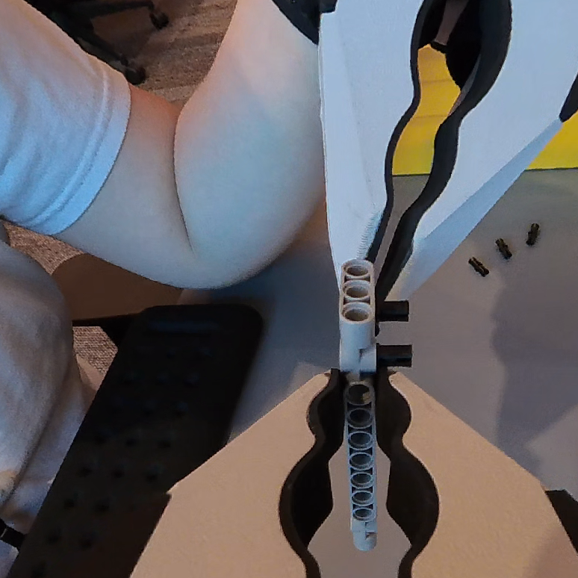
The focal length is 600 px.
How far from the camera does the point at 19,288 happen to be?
0.406m

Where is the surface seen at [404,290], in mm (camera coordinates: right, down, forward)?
(31, 2, 159)

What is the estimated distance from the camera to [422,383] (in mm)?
352

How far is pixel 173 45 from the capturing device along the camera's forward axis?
2645 mm

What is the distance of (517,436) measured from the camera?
0.305 metres

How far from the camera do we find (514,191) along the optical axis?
17.25 inches

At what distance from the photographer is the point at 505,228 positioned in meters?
0.416

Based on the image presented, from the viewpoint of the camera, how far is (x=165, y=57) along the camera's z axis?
2593mm

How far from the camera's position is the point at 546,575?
0.228 ft

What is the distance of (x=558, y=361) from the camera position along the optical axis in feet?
1.079
